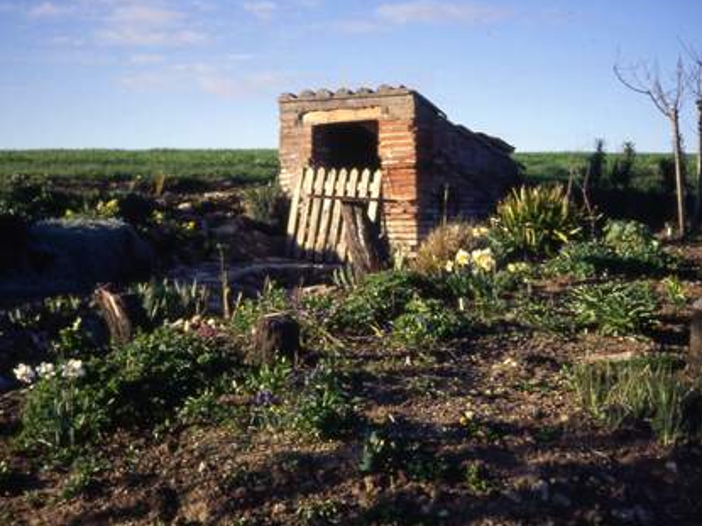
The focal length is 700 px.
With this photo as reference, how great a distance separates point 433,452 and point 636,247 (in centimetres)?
535

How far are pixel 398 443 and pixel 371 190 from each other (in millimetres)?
8706

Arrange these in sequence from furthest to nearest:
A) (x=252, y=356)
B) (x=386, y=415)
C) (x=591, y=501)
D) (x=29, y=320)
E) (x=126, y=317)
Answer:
1. (x=29, y=320)
2. (x=126, y=317)
3. (x=252, y=356)
4. (x=386, y=415)
5. (x=591, y=501)

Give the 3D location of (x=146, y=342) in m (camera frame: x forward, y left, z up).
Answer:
(5.56, 1.60, -0.62)

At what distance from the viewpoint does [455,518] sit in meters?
3.14

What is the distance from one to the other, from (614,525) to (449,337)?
2407 millimetres

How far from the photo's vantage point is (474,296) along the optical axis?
21.3 feet

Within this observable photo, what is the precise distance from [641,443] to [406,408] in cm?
133

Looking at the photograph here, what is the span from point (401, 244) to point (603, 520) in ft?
28.4

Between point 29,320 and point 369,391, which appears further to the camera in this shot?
point 29,320

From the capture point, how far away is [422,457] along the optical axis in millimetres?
3528

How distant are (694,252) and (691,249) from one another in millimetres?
355

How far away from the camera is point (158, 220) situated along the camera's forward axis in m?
12.7

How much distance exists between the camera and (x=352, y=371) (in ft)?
15.4

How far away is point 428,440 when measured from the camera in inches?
146

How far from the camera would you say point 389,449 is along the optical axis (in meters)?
3.53

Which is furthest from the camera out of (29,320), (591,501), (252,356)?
(29,320)

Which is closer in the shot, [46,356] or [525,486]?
[525,486]

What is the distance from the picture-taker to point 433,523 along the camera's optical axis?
313 centimetres

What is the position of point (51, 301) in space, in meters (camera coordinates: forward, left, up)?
(8.05, 3.35, -0.44)

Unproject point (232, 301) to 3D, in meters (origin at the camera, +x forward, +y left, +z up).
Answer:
(8.47, 1.41, -0.47)

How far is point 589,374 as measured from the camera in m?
4.06
